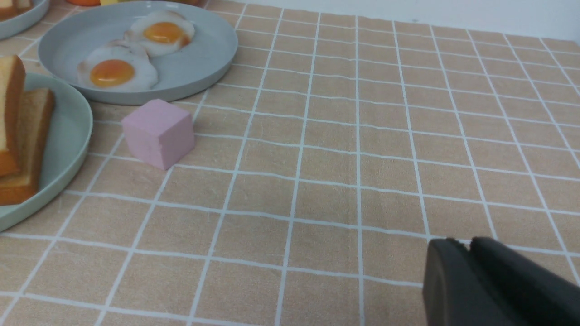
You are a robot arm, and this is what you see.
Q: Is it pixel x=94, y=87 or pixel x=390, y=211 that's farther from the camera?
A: pixel x=94, y=87
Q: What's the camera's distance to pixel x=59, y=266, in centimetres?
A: approximately 24.6 centimeters
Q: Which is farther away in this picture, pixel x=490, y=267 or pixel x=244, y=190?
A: pixel x=244, y=190
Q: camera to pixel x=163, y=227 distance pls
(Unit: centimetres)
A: approximately 27.2 centimeters
